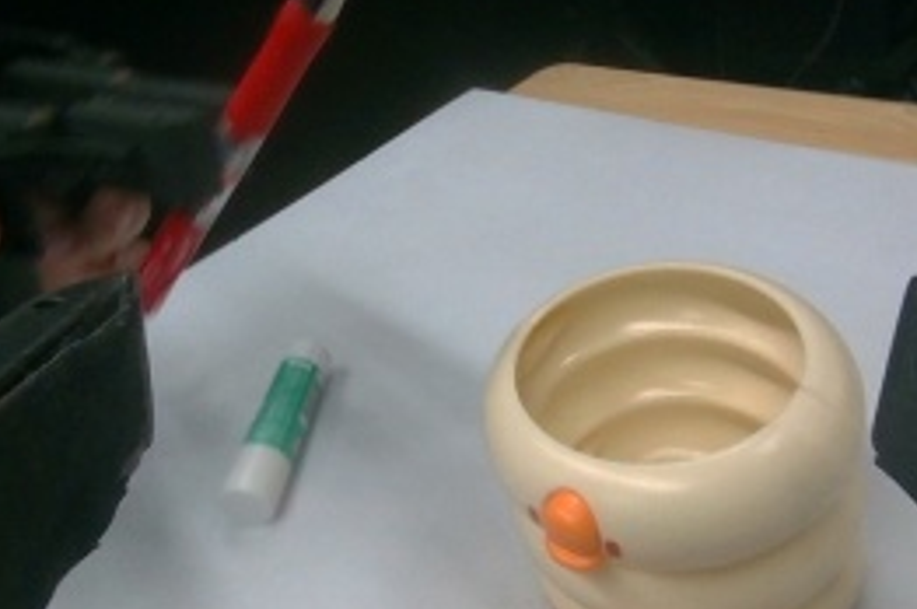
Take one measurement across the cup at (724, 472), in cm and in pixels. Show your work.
True span ≈ 9.1 cm
Edges: (502, 472), (862, 472)
Span in the image = 862 - 502 = 360 px
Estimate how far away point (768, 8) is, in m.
1.450
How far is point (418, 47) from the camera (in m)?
1.282
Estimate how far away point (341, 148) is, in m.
1.219
